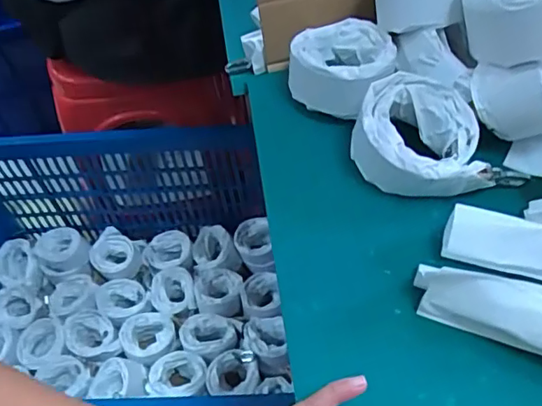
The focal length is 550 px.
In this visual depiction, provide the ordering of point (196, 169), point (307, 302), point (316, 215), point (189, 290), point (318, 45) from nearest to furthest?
point (307, 302) < point (316, 215) < point (318, 45) < point (196, 169) < point (189, 290)

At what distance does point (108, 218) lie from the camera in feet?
3.883

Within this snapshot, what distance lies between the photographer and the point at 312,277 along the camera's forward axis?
0.429 metres

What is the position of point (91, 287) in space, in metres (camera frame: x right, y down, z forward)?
(-0.375, 0.176, 1.144)

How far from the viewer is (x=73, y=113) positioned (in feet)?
3.410

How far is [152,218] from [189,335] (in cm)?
28.3

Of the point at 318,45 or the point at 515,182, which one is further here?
the point at 318,45

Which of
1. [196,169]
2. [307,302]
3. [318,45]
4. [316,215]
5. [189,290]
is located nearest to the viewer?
[307,302]

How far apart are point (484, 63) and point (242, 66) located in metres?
0.244

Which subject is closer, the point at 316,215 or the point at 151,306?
the point at 316,215

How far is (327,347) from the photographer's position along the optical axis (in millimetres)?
401

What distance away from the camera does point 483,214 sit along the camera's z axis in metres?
0.398

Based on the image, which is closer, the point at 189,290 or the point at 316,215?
the point at 316,215

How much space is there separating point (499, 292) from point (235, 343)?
2.439 ft

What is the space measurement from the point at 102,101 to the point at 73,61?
0.086 meters

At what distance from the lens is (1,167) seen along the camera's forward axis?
3.423 ft

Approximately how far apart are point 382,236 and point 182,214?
0.802 meters

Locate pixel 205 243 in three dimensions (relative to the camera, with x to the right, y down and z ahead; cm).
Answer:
(-13.9, 8.6, 116.5)

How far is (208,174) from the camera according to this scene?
3.446 ft

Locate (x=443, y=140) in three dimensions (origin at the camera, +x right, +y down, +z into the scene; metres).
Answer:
(0.142, -0.052, 0.452)

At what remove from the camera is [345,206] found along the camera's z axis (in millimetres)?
466

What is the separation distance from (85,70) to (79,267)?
0.426m

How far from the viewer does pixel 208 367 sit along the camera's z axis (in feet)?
3.309
